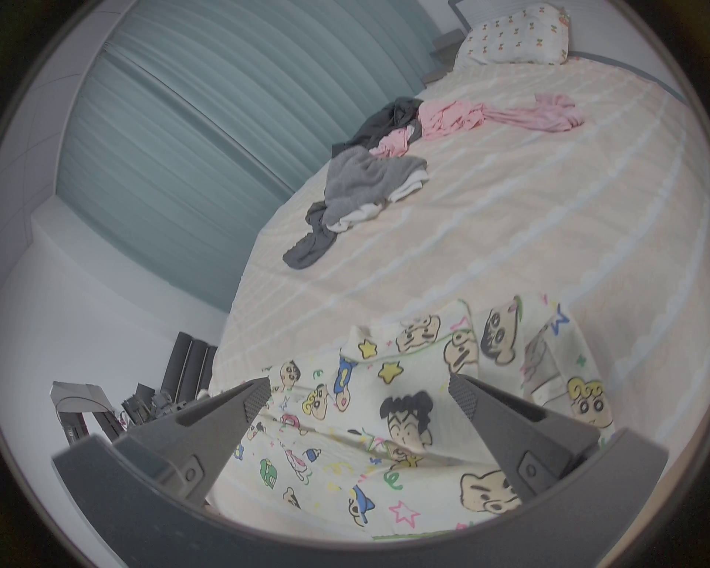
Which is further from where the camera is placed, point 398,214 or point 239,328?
point 239,328

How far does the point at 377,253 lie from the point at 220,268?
199.9 centimetres

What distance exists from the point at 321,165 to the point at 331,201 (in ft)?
3.685

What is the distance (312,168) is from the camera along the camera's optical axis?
49.72 inches

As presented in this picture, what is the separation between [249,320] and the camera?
0.536 metres

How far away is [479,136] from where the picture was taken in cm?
27.4

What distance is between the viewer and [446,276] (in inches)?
7.98

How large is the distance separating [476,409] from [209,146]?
1750 mm

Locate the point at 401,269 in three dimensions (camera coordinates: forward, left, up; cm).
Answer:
(25.1, -6.3, 2.0)

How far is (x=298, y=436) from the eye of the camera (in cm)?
18.9

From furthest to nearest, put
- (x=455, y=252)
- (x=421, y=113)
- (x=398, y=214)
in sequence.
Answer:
(x=421, y=113) > (x=398, y=214) > (x=455, y=252)

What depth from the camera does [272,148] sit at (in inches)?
43.41

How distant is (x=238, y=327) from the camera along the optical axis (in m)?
0.587

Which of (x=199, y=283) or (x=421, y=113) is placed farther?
(x=199, y=283)

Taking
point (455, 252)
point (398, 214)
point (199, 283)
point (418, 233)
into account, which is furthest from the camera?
point (199, 283)

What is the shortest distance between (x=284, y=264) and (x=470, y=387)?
0.557 m

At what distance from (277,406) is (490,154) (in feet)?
1.763

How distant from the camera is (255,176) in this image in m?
1.209

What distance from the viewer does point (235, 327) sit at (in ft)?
1.981

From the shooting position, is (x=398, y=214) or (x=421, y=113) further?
(x=421, y=113)

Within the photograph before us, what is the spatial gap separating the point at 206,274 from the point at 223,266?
9.42 inches

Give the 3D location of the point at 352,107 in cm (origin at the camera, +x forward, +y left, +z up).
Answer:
(101.1, 1.2, 120.5)

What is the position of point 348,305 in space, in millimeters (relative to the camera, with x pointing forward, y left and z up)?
(284, 9, -31)
